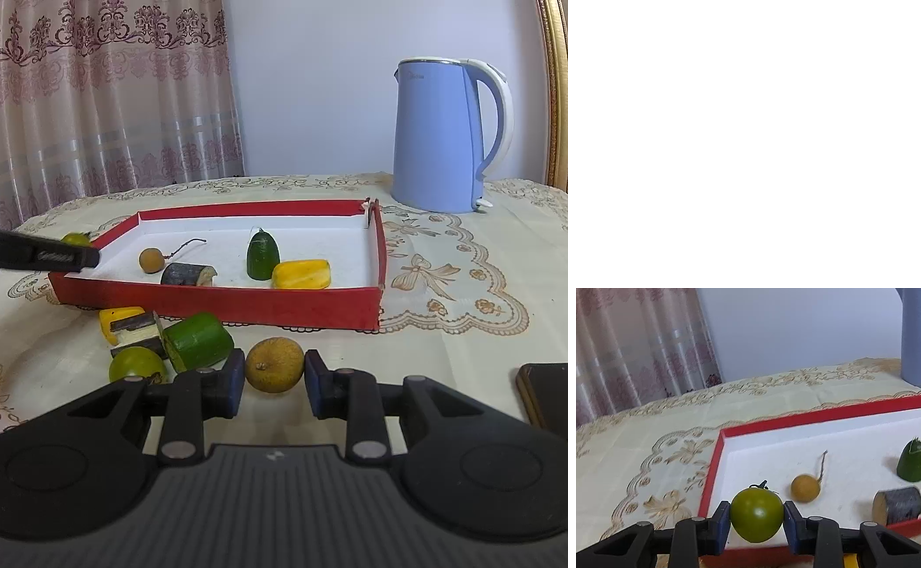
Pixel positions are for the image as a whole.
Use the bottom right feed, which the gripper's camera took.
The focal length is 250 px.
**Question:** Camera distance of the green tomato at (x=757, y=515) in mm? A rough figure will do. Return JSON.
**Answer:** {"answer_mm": 125}

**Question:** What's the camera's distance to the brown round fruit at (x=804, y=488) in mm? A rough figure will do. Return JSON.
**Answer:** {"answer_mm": 217}

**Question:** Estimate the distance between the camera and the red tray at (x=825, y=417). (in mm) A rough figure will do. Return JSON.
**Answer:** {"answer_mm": 315}

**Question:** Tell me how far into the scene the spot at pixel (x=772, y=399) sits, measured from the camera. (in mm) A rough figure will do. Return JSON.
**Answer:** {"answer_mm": 479}

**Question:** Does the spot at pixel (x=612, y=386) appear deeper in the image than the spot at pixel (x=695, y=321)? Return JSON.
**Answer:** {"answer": false}

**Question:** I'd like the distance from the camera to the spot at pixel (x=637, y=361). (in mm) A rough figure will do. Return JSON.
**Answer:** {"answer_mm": 946}

